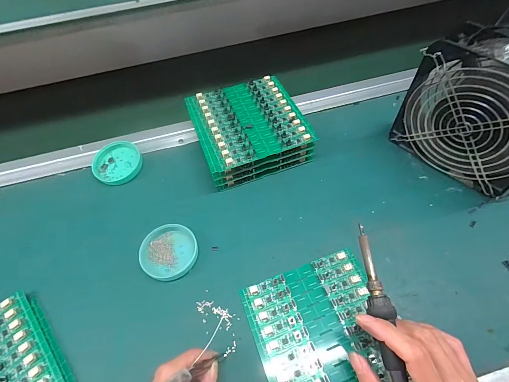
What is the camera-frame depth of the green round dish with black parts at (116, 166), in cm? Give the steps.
Opposite edges: (91, 164), (142, 164)
Actual size parallel to the image plane ≈ 7.3 cm
Size in pixels = 142 - 91 = 51 px
Focal length ≈ 290 px
Depth = focal length * actual size / size in pixels = 290 * 7.3 / 51 = 41.5 cm
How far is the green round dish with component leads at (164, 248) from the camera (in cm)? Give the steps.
Opposite edges: (138, 252), (198, 252)
Actual size parallel to the image plane ≈ 7.0 cm
Size in pixels = 198 - 138 = 60 px
Depth = focal length * actual size / size in pixels = 290 * 7.0 / 60 = 33.8 cm
